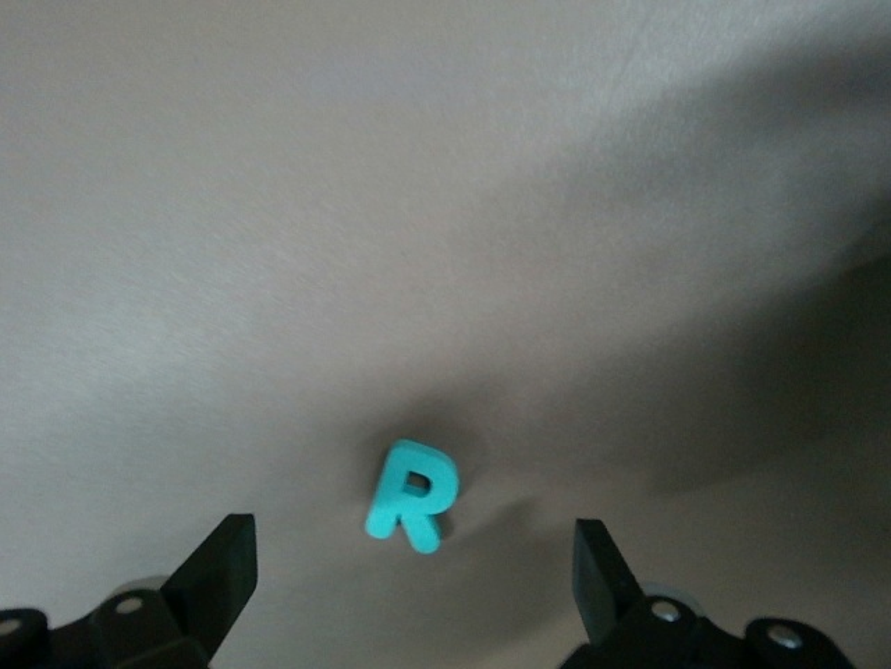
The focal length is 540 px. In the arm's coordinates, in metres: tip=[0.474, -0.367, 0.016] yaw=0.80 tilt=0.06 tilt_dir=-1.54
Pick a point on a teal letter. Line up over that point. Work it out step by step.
Teal letter: pixel (404, 502)
Where the gripper would land: (420, 521)
Offset right in the picture ≈ -0.005 m
Offset up in the picture ≈ 0.006 m
Picture right, in the arm's axes = (cos(yaw), sin(yaw)) = (cos(0.80), sin(0.80)) = (0.697, 0.717)
Picture up, in the arm's axes = (-sin(yaw), cos(yaw)) = (-0.717, 0.697)
Move = offset right * picture right + offset up * picture up = -0.005 * (0.697, 0.717) + 0.006 * (-0.717, 0.697) = (-0.008, 0.001) m
Goal = tip + move = (0.474, -0.367) + (-0.008, 0.001) = (0.466, -0.366) m
Distance to move = sqrt((-0.008)^2 + 0.001^2) = 0.008 m
Already lined up (within 0.02 m)? 0.008 < 0.02, so yes
